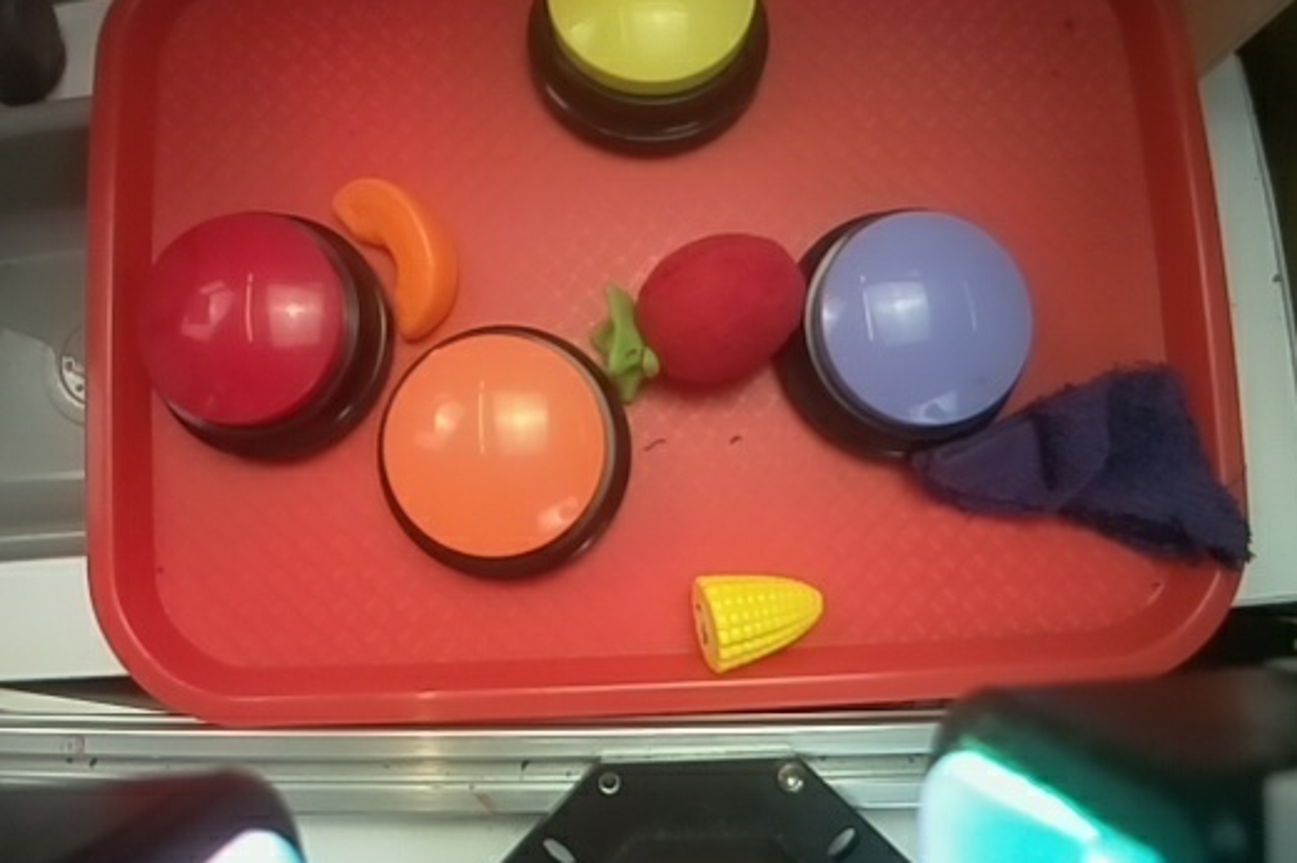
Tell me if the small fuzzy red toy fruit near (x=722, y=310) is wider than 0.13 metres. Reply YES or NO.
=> NO.
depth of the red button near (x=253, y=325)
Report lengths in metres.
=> Depth: 0.261 metres.
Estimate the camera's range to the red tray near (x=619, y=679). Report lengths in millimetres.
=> It's 282 millimetres away.
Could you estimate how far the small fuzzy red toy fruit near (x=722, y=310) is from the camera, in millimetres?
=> Its depth is about 255 millimetres.
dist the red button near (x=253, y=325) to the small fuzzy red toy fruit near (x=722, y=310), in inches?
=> About 5.9 inches.
